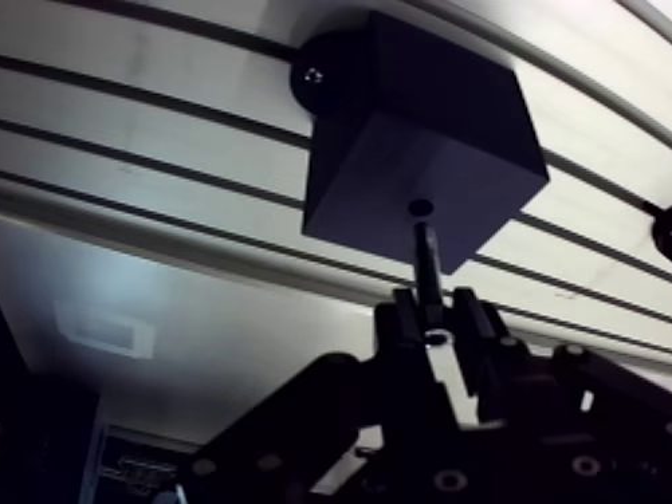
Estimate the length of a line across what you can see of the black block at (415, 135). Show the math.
Actual span ≈ 10.0 cm
Opposite edges: (382, 257), (443, 38)
Apparent span = sqrt((443 - 382)^2 + (257 - 38)^2) = 227 px
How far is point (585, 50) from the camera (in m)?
0.206
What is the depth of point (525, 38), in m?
0.205
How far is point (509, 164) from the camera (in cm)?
17.8
